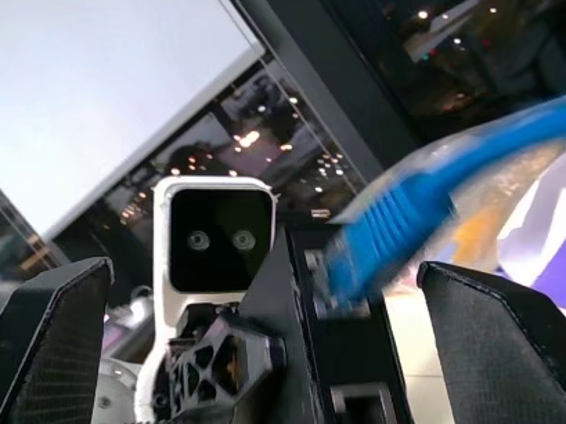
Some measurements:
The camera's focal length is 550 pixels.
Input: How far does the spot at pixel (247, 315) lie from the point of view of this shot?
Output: Around 13.6 cm
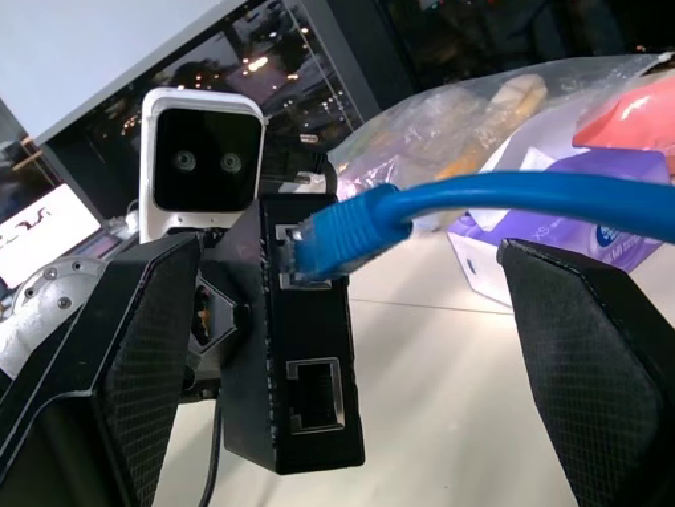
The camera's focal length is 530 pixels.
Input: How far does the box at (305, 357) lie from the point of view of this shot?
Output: Around 10.8 cm
